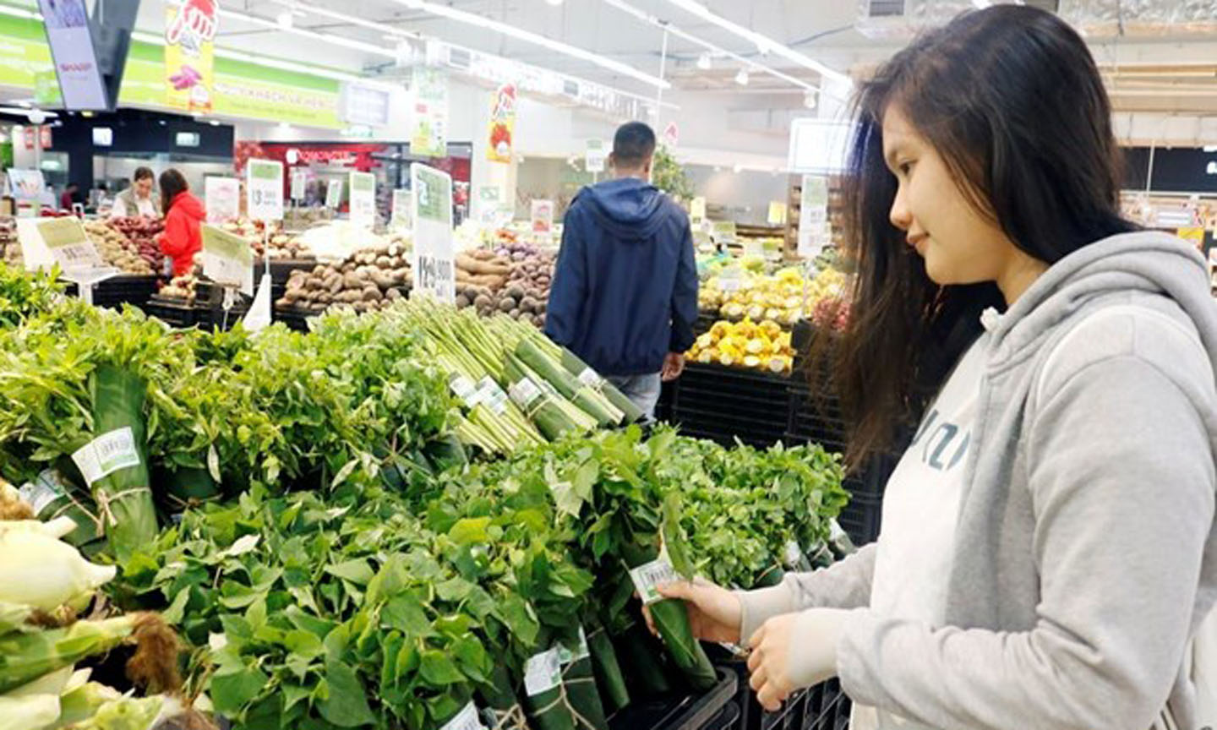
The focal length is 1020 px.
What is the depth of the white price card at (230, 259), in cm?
330.5
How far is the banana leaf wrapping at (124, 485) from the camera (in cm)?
145.5
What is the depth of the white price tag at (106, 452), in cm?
143.2
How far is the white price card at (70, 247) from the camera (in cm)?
334.8
